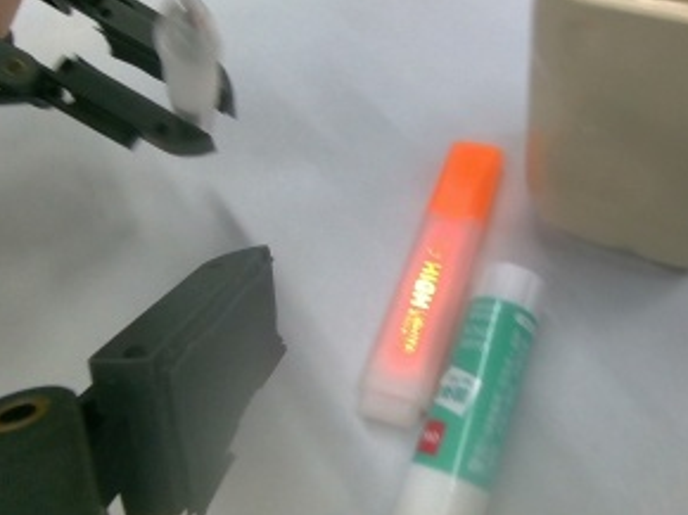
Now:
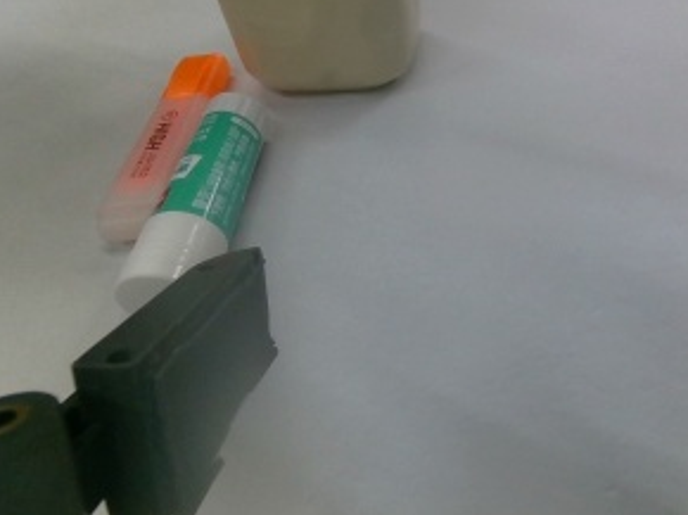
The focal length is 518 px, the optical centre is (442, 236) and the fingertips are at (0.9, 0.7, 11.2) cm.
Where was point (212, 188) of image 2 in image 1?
[488, 438]
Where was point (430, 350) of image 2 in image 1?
out of view
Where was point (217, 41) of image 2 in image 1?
[505, 109]
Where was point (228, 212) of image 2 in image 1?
[496, 461]
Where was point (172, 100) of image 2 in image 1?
[441, 222]
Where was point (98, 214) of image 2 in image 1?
[359, 390]
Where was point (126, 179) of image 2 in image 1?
[388, 351]
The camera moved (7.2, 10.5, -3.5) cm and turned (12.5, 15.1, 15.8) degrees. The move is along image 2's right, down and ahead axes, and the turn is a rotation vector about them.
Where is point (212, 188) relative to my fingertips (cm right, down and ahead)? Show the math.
Match in image 1: (488, 438)
Lens distortion: small
With the camera's turn undone = (488, 438) rotated by (-12.5, -15.1, -15.8) degrees = (426, 577)
Parallax in y = 577 - 188 = 389 px
Pixels from centre = 577 - 236 = 341 px
Depth = (focal length * move down - pixels from centre * move ahead) / parallax = (518 * 10.5 - 341 * (-3.5)) / 389 = (5439 - (-1193.5)) / 389 = 6632.5 / 389 = 17.1 cm
Right of the camera = (x - centre x) * depth / focal length = (212 - 442) * 17.1 / 518 = -7.6 cm
Down from the camera = (y - centre y) * depth / focal length = (188 - 236) * 17.1 / 518 = -1.6 cm
Offset = (right, down, depth) - fingertips = (-7.6, -1.6, 17.1) - (0.9, 0.7, 11.2) = (-8.5, -2.3, 5.9) cm
If I closed now, would that point be between the fingertips? no
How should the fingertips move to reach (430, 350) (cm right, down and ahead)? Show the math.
Match in image 1: out of view, so can't triangulate
Depth ≈ 14.8 cm
Right of the camera = (x - centre x) * depth / focal length = (430 - 442) * 14.8 / 518 = -0.3 cm
Down from the camera = (y - centre y) * depth / focal length = (350 - 236) * 14.8 / 518 = 3.3 cm
Offset = (right, down, depth) - fingertips = (-0.3, 3.3, 14.8) - (0.9, 0.7, 11.2) = (-1.2, 2.6, 3.6) cm
If I closed now, would that point be between the fingertips? no
